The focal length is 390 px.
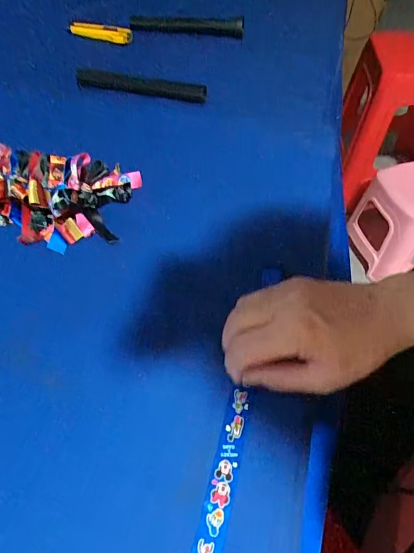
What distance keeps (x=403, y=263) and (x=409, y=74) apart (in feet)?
1.750

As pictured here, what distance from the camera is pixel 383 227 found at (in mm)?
1157

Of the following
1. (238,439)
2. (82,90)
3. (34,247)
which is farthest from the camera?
(82,90)

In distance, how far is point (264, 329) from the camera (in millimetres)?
288

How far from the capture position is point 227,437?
31.0cm

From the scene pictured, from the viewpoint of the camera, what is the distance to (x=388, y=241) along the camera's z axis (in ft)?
3.691

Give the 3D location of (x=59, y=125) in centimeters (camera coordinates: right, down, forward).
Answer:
(-27.1, -27.6, 71.0)

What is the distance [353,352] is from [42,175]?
40.3cm

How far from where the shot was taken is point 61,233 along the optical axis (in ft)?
1.395

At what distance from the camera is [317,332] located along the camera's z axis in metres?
0.280

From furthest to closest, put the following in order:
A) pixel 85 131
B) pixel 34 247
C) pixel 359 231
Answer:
pixel 359 231
pixel 85 131
pixel 34 247

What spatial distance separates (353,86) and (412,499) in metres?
1.124

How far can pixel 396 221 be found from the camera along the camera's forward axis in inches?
42.97

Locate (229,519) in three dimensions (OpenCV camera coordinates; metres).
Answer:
(0.016, 0.174, 0.277)

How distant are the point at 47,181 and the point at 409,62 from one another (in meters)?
1.023

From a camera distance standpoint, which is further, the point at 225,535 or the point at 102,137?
the point at 102,137

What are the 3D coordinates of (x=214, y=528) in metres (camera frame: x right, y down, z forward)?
(0.005, 0.178, 0.273)

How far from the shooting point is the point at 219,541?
26.9cm

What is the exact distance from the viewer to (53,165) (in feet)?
1.528

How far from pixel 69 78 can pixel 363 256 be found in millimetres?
1036

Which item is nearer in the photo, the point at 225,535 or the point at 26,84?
the point at 225,535

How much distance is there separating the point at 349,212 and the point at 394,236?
0.250 m
